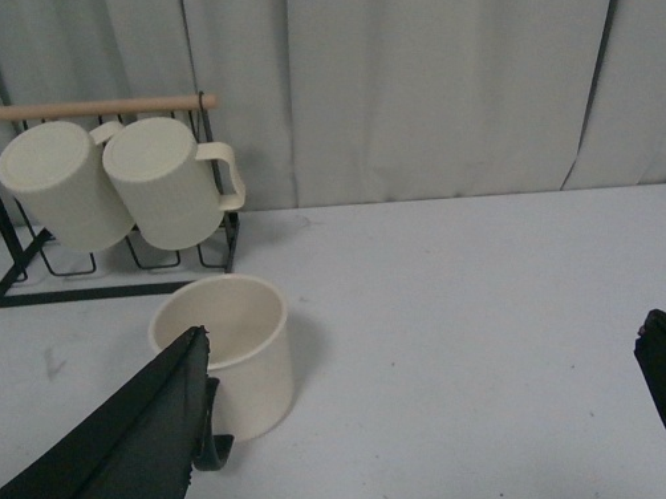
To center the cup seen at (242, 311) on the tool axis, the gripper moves 10.1 cm to the left and 20.9 cm down.
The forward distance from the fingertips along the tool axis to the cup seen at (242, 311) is 24.7 cm.
